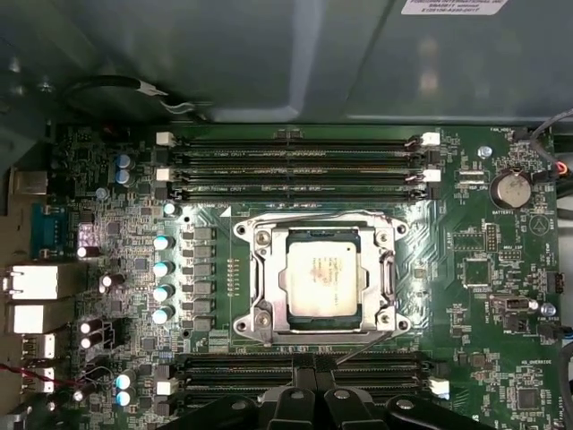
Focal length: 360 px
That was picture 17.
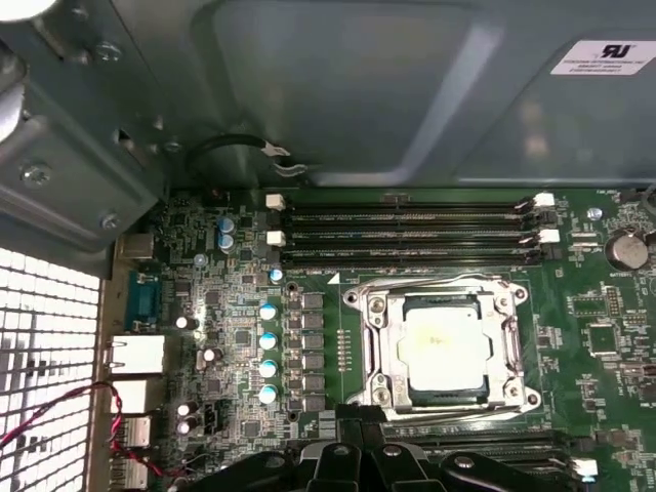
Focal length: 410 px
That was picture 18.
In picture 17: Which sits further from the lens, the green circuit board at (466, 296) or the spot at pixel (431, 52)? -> The green circuit board at (466, 296).
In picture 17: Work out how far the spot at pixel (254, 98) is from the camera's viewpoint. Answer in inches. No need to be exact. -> 7 in.
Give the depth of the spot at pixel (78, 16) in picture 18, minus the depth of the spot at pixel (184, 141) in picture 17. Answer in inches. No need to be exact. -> -4 in.
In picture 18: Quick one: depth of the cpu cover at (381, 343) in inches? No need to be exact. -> 8 in.
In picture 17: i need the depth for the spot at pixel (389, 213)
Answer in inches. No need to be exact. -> 8 in.
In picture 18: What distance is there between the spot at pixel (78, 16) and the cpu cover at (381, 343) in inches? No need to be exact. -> 7 in.
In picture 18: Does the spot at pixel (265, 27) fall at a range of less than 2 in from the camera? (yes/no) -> No.
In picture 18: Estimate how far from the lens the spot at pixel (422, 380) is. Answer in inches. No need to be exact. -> 8 in.
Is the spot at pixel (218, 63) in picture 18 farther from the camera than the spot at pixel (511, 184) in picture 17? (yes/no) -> No.
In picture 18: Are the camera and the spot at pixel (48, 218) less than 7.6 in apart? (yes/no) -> Yes.
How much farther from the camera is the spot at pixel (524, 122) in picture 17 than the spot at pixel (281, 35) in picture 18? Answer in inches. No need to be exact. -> 3 in.
